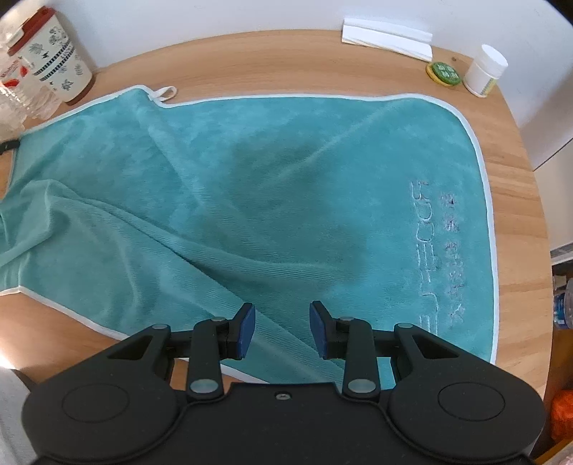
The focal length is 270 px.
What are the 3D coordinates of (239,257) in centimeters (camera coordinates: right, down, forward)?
(-3.8, 0.8, 19.6)

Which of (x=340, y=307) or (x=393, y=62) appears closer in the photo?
(x=340, y=307)

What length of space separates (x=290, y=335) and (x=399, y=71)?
0.305 metres

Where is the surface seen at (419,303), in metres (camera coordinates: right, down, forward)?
(0.101, 0.044, 0.185)

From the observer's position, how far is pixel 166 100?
23.9 centimetres

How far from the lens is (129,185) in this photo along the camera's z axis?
0.216 meters

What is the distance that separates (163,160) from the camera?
0.719 ft

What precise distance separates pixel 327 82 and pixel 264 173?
0.129 m

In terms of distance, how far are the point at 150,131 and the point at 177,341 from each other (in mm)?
229

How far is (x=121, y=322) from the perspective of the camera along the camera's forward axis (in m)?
0.188

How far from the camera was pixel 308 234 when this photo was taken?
0.655 feet

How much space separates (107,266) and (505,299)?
15.01 inches

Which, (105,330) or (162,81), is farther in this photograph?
(162,81)

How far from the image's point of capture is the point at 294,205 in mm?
205

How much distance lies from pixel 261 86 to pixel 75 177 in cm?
23.2

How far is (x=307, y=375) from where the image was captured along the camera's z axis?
0.571 ft

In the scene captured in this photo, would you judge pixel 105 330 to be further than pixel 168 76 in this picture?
No

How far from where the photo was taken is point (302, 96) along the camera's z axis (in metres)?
0.230

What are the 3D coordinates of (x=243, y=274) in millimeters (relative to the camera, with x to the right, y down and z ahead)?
(-34, 20, 194)

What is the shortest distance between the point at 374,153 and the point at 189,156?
0.163m

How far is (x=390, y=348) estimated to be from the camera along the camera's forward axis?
0.087 metres
